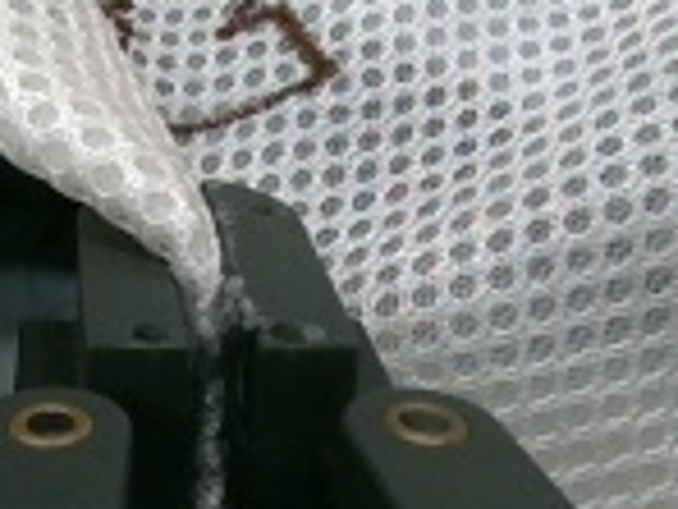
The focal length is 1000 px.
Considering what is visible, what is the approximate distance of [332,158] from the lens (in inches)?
6.00

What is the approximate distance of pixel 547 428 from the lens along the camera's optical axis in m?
0.137

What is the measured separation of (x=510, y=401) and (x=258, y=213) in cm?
4.8

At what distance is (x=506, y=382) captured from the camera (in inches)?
5.41

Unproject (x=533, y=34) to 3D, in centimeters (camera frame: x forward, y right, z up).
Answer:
(16.9, 3.0, 3.5)

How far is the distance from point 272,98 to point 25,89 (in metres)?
0.067

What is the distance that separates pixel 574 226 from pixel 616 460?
0.099 ft

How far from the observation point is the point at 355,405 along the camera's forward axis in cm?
7.8

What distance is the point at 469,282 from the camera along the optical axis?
0.139m

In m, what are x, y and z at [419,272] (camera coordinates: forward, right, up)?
(0.140, 0.010, -0.002)

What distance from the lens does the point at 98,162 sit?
0.094m

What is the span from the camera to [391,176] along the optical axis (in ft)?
0.492

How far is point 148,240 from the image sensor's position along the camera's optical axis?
0.312 ft

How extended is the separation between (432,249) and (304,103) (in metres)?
0.034

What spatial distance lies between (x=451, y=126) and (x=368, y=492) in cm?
9.0

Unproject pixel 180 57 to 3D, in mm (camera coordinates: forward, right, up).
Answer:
(163, -26, 33)

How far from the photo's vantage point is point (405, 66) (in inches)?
6.34
